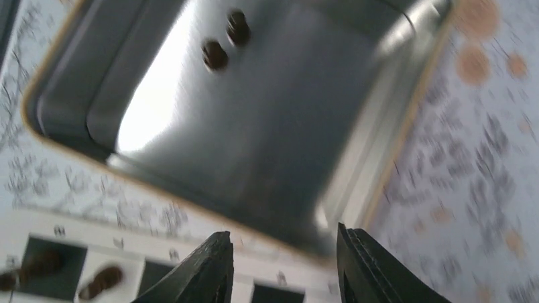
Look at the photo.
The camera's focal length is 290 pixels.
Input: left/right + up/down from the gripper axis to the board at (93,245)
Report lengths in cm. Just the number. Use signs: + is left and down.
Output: +13.0, +6.8
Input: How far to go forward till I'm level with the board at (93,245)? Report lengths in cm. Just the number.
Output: 6.5
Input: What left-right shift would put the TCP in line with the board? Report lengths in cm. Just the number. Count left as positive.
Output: +13.0
